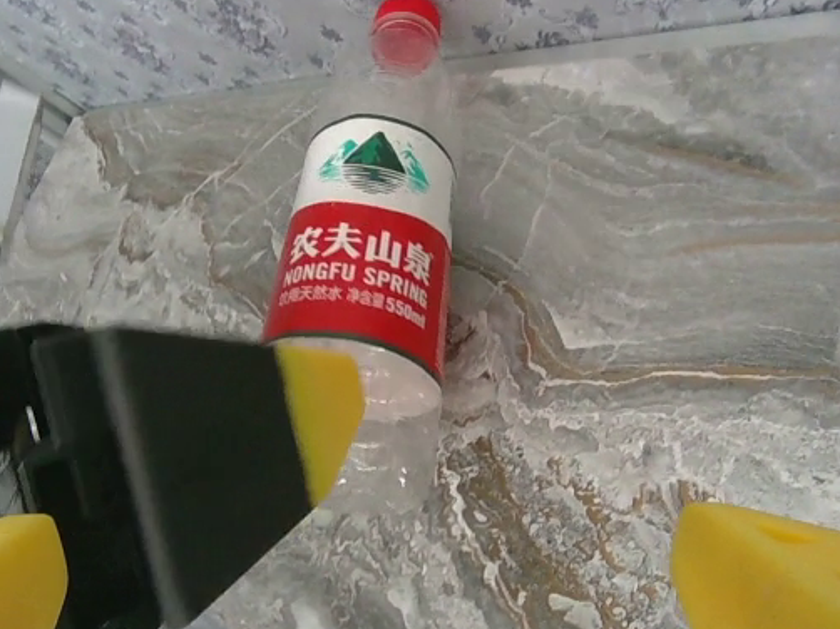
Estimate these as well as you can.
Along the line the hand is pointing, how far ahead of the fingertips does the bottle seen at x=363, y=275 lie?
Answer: 4.5 in ahead.
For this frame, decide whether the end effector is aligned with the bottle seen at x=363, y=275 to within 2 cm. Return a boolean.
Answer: true
